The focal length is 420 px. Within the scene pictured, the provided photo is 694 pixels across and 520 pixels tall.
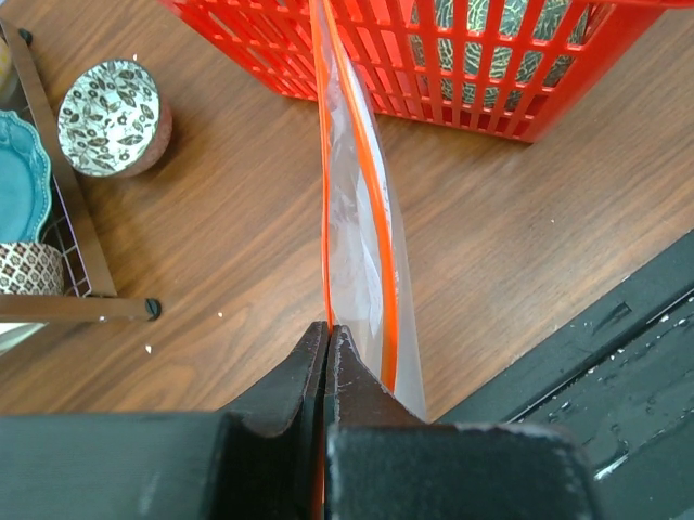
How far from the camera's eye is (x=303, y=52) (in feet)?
0.932

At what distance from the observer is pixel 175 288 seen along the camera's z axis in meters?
0.425

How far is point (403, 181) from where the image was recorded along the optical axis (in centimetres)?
37.9

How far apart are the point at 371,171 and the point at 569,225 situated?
0.265 meters

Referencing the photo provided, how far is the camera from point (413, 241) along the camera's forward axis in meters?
0.371

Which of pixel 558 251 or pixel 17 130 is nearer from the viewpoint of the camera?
pixel 558 251

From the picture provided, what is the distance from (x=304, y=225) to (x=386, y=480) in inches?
14.72

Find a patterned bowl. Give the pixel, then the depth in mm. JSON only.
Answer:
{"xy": [113, 117], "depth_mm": 443}

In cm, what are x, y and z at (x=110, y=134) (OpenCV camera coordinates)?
(-25.9, -13.7, 44.4)

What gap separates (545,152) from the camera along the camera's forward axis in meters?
0.352

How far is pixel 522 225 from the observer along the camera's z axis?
0.351m

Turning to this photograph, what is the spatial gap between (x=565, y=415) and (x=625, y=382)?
5.0 centimetres

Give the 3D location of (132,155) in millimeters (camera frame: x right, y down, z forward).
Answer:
(-233, -114, 442)

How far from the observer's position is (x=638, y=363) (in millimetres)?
317

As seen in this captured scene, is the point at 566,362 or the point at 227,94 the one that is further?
the point at 227,94

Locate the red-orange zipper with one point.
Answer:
[376, 206]

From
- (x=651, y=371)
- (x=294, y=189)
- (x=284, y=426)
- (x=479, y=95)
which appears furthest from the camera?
(x=294, y=189)

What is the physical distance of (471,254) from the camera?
0.358 meters

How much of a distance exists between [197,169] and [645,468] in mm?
466
